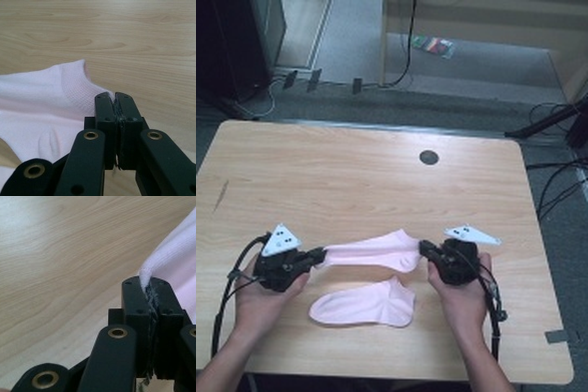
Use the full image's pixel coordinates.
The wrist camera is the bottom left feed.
What's the distance from my viewpoint to pixel <133, 360>? Answer: approximately 6.2 centimetres
Tell me by how much pixel <14, 255> is farther from the camera than pixel <70, 361>. Answer: approximately 4.8 centimetres
Which has the lower depth value, pixel <34, 357> or pixel <90, 257>? Answer: pixel <34, 357>
